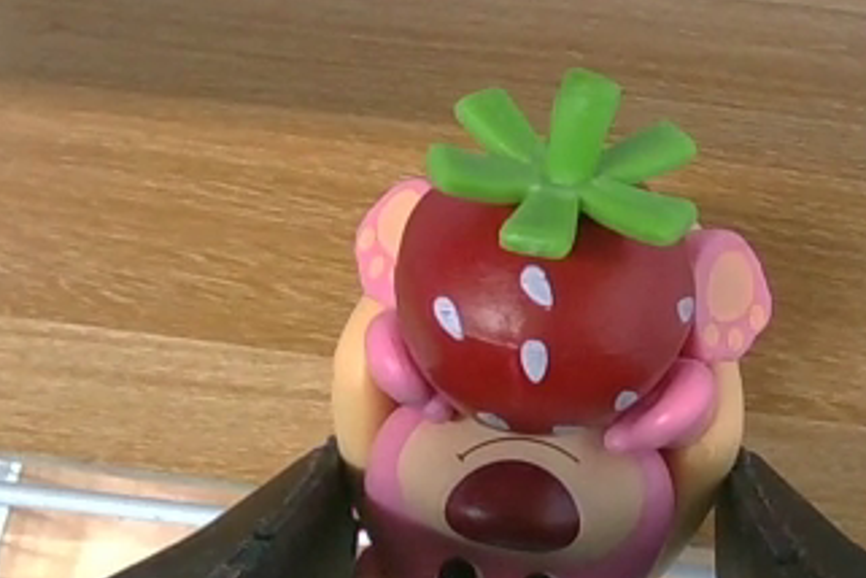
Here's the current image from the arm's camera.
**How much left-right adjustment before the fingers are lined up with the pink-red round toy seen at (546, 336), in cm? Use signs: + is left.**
-0.3

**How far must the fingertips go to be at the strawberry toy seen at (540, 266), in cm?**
4.8

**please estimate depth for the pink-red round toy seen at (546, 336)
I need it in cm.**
11.1

